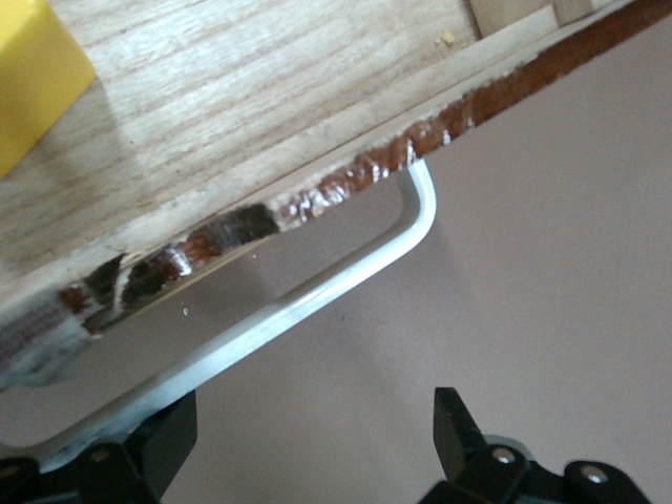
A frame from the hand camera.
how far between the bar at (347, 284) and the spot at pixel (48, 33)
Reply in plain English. 12.5cm or so.
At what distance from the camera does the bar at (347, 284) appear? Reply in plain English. About 14.7cm.
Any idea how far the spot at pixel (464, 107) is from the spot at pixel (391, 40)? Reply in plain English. 13.0cm or so.
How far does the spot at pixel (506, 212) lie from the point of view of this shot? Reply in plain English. Looks like 32.3cm.
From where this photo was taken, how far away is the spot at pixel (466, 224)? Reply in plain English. Roughly 31.2cm.
